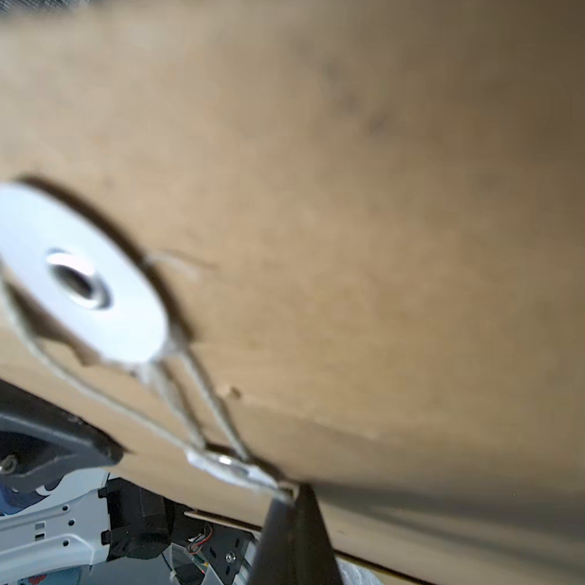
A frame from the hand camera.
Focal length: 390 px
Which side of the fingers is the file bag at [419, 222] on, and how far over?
0.4 inches to the right
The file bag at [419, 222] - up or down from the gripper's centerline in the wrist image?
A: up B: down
A
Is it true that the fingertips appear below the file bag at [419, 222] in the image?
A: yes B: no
A
